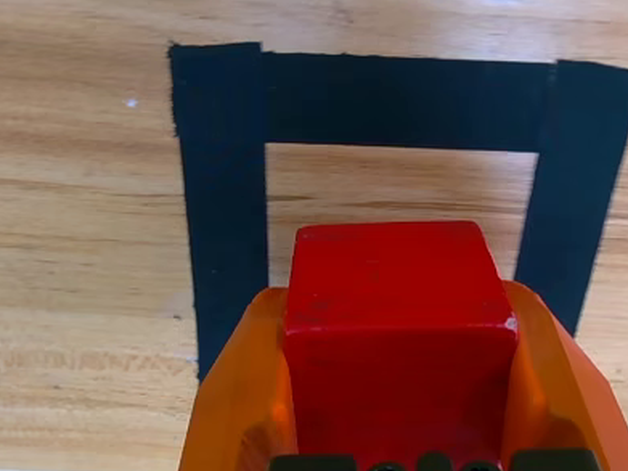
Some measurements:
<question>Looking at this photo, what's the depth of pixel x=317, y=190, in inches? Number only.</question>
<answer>6.0</answer>
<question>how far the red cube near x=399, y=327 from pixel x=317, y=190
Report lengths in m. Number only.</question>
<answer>0.052</answer>
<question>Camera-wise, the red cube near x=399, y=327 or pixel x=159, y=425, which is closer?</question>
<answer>red cube near x=399, y=327</answer>
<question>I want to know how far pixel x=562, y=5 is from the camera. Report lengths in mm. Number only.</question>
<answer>130</answer>
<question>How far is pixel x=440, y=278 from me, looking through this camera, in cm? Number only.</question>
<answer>12.1</answer>
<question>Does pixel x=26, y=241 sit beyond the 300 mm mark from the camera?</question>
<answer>No.</answer>
